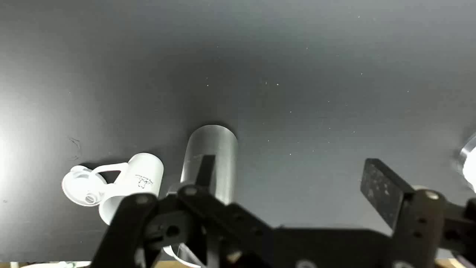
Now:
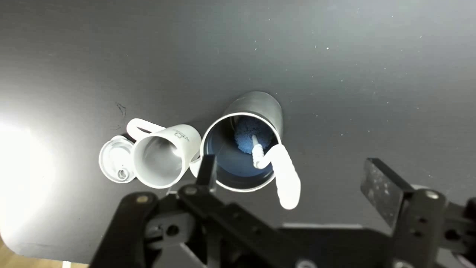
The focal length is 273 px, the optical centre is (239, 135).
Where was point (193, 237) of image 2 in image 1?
on the gripper
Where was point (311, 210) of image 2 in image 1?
[265, 208]
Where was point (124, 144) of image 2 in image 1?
[84, 173]
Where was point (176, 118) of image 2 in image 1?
[135, 148]
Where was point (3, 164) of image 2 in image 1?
out of view
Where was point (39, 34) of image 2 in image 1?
out of view
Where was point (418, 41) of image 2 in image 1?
[359, 78]
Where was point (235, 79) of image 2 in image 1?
[190, 112]
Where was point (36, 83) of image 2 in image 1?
out of view
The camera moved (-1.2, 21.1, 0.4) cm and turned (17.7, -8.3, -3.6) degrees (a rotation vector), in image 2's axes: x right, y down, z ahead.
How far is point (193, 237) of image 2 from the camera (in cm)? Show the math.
Match in image 1: it moves with the camera, so can't triangulate
Depth by eye ≈ 11.7 cm
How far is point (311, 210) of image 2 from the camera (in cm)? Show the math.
Match in image 1: (265, 208)
Lens distortion: small
Without the rotation = (265, 208) rotated by (-17.7, 8.3, 3.6) degrees = (305, 317)
Shift in y = 317 - 210 = 107 px
Pixels from centre = 317 - 135 = 182 px
Depth = (focal length · move down - pixels from centre · move ahead) / shift = (273 · 21.1 - 182 · 0.4) / 107 = (5760.3 - 72.8) / 107 = 5687.5 / 107 = 53.2 cm
